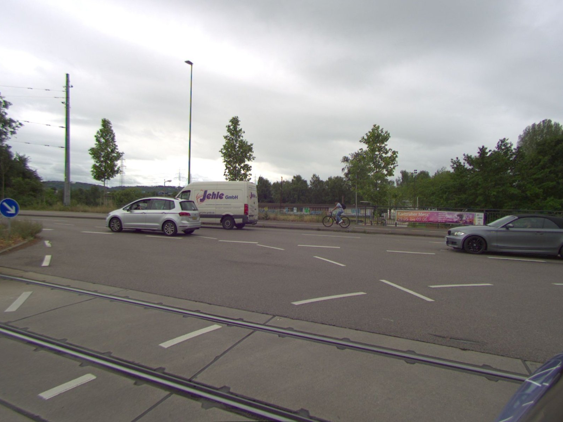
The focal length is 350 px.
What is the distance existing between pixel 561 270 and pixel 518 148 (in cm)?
4513

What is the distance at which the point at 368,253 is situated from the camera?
35.4ft

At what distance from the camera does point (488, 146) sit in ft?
143

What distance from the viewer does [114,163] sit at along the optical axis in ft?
98.4

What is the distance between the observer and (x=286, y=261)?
8.69m

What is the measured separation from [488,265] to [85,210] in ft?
101

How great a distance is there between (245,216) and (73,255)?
10.9 metres

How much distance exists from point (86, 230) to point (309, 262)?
10423 mm

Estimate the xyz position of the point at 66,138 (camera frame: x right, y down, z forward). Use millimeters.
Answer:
(-20024, -6503, 31033)

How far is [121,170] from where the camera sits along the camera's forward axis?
3058cm

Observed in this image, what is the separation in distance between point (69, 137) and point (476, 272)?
34.4m

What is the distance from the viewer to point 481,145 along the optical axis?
146 ft

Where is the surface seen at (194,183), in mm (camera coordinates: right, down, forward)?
(-5008, -1529, 19674)

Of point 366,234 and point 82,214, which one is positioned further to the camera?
point 82,214

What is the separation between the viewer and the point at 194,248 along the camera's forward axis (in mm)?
10233

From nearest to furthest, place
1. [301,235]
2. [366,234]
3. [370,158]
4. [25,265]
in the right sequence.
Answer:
[25,265], [301,235], [366,234], [370,158]

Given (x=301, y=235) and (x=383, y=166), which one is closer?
(x=301, y=235)

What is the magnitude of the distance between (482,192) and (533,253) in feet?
116

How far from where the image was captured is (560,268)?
9.53 m

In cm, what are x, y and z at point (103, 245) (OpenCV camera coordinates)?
(-529, 99, 1002)

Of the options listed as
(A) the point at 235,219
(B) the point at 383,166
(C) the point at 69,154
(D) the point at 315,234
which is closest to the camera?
(D) the point at 315,234

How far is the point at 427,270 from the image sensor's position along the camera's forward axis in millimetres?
8296

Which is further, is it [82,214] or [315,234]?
[82,214]
